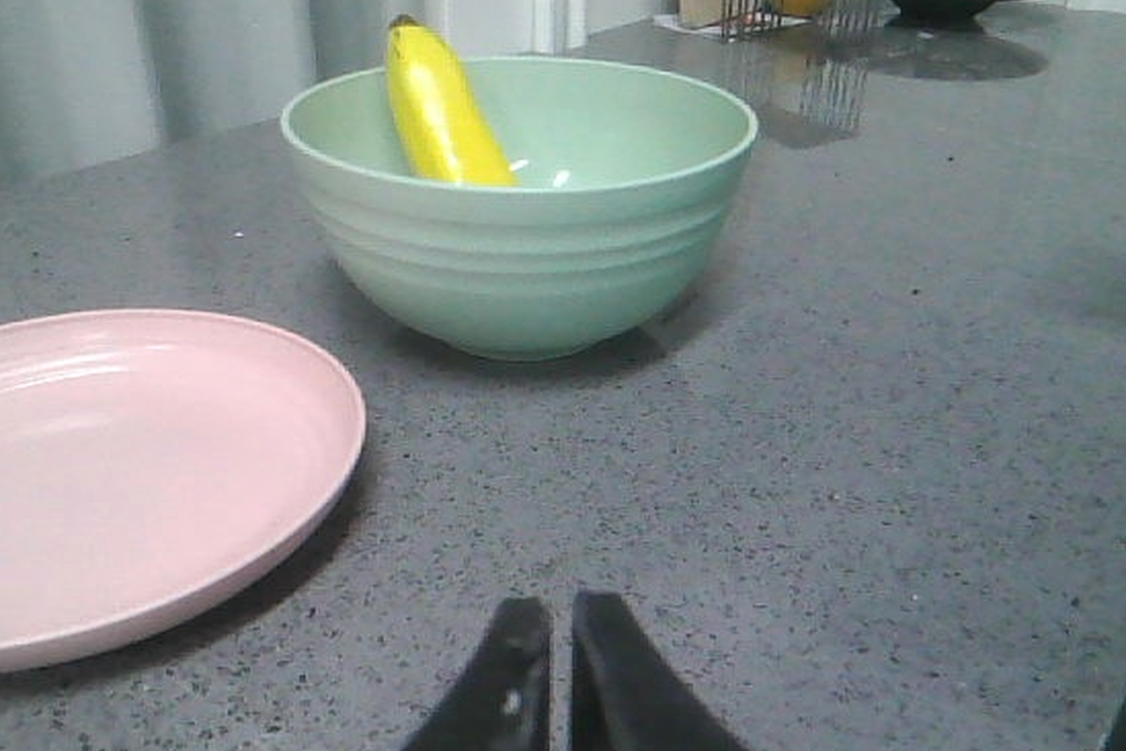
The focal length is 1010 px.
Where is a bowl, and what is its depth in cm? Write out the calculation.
Location: (536, 269)
Edge pixels: (312, 208), (729, 208)
Apparent size = 729 - 312 = 417 px
Actual size ~ 16.1 cm
Distance = focal length * actual size / apparent size = 1010 * 16.1 / 417 = 39.0 cm
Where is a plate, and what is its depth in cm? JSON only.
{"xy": [111, 468], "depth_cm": 36.1}
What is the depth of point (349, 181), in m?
0.360
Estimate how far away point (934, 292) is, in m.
0.517
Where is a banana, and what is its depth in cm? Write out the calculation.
Location: (448, 142)
Edge pixels: (396, 128), (472, 93)
Apparent size = sqrt((472 - 396)**2 + (128 - 93)**2) = 84 px
Actual size ~ 3.9 cm
Distance = focal length * actual size / apparent size = 1010 * 3.9 / 84 = 46.9 cm
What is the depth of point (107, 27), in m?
0.638
